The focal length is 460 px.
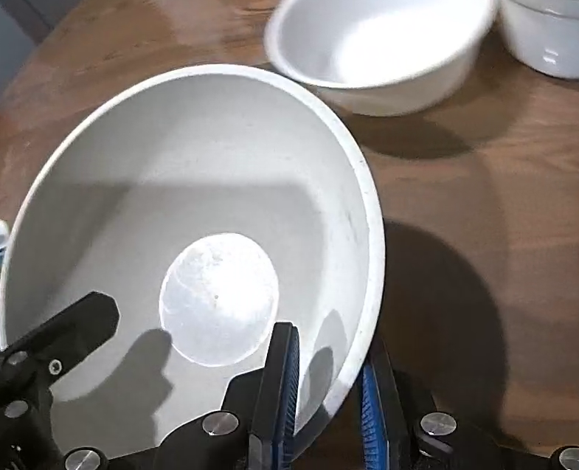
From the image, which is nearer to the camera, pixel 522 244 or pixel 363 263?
pixel 363 263

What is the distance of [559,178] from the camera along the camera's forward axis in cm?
16.8

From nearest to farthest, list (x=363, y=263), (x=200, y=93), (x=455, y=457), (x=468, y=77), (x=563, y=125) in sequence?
(x=455, y=457)
(x=363, y=263)
(x=200, y=93)
(x=563, y=125)
(x=468, y=77)

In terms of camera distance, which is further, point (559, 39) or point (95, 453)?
point (559, 39)

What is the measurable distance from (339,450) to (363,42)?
209 millimetres

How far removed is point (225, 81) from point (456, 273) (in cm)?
11.4

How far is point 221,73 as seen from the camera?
0.482 ft

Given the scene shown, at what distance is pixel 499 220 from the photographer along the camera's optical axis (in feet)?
0.565

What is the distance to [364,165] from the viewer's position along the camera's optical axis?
0.381 ft

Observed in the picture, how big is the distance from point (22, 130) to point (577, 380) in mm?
493

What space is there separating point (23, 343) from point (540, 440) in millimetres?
177

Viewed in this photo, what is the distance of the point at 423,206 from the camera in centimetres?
19.0

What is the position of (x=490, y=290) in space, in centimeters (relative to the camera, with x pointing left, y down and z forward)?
(-7.7, 2.2, 16.2)

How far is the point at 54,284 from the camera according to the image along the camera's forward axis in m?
0.165

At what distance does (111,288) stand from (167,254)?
28mm

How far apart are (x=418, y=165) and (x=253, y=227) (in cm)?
8.1

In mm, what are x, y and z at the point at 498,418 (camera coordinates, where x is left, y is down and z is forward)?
(-73, 66, 140)

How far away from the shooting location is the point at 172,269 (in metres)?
0.188

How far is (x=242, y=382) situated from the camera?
0.321 feet

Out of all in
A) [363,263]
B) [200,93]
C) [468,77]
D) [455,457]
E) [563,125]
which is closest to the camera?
[455,457]

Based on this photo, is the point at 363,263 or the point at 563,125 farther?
the point at 563,125

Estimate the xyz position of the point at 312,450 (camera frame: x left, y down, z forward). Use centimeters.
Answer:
(-0.8, 8.4, 16.3)

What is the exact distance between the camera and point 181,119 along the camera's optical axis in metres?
0.164
